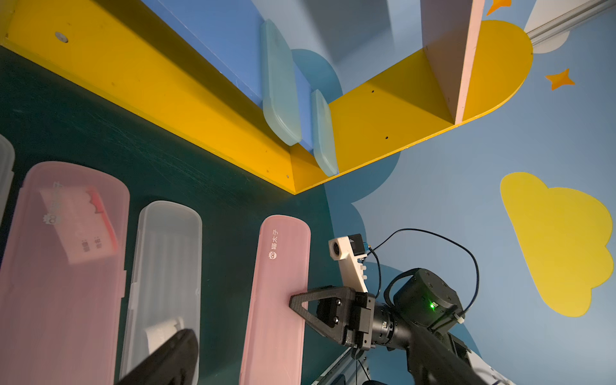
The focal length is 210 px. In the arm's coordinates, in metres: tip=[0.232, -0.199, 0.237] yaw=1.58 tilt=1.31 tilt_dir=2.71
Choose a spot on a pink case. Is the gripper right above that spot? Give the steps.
Pink case: at (274, 329)
Going straight down, the gripper lands at: (97, 350)
Gap right in the picture: about 0.149 m
Gap up in the picture: about 0.025 m
Picture right, in the arm's axes = (cos(yaw), sin(yaw)) = (cos(1.58), sin(1.58)) = (-0.009, 1.000)
Picture up, in the arm's axes = (-sin(yaw), cos(yaw)) = (-1.000, -0.009)
Move = gap right * picture right + gap up * picture up = 0.149 * (-0.009, 1.000) + 0.025 * (-1.000, -0.009) = (-0.026, 0.149) m
Goal = tip + move = (0.232, -0.199) + (-0.026, 0.149) = (0.206, -0.050) m
Distance to move = sqrt((-0.026)^2 + 0.149^2) = 0.151 m
Lined up (within 0.02 m)? 0.151 >= 0.02, so no
